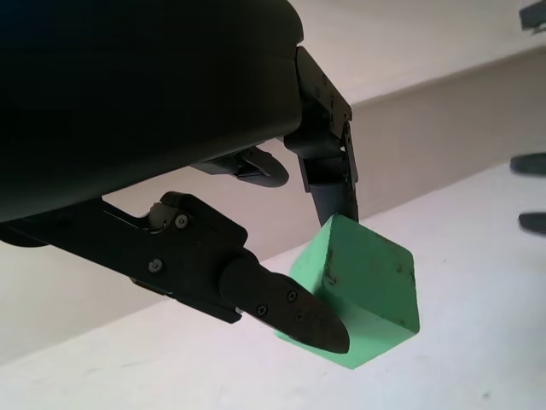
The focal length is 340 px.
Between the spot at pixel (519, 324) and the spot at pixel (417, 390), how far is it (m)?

around 0.086 m

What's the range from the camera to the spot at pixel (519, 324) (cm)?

around 22.2 cm

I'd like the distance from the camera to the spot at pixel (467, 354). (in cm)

around 21.3 cm

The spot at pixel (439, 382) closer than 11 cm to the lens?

nope

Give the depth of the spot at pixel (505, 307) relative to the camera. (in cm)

around 23.8 cm

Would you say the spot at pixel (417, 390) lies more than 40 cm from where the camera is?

nope

